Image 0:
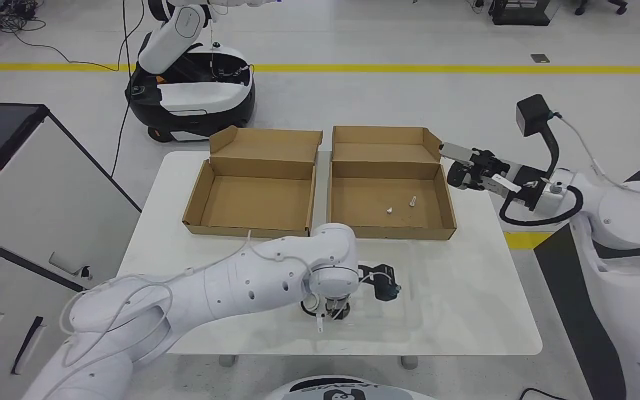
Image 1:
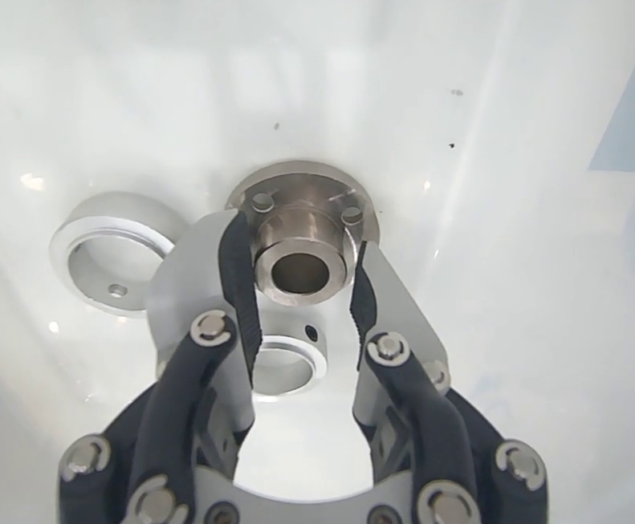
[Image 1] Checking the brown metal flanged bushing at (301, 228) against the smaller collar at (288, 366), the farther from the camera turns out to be the smaller collar.
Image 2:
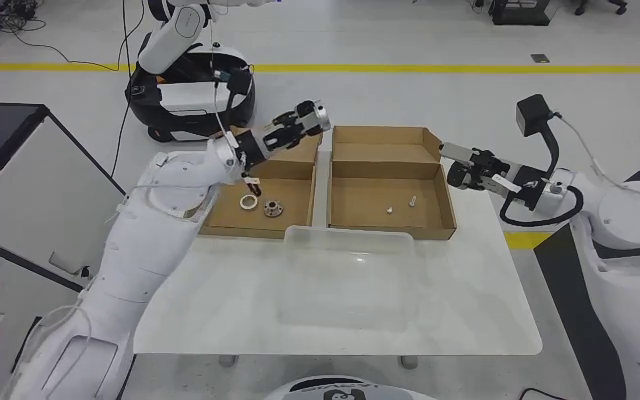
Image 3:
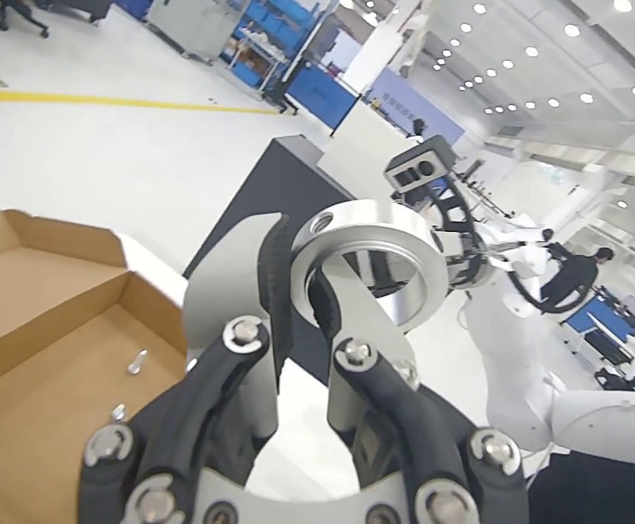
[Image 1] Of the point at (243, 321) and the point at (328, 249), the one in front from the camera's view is the point at (243, 321).
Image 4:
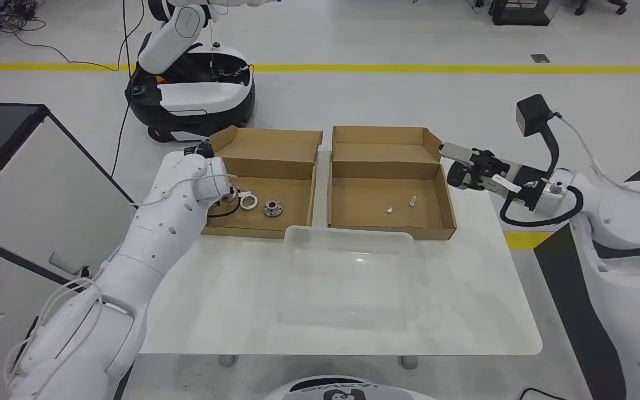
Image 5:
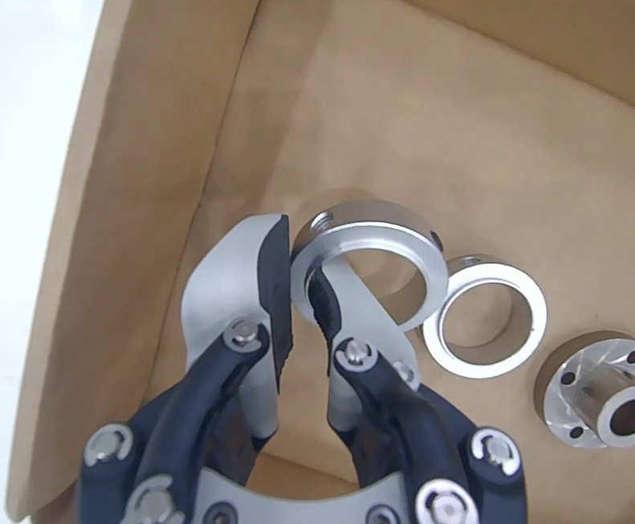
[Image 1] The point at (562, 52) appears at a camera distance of 106 mm.
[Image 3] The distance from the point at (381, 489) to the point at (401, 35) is 8071 mm.
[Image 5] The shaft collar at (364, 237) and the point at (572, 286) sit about 104 mm from each other.
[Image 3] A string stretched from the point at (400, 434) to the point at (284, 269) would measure 64 mm.
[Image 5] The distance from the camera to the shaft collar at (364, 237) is 120 mm.
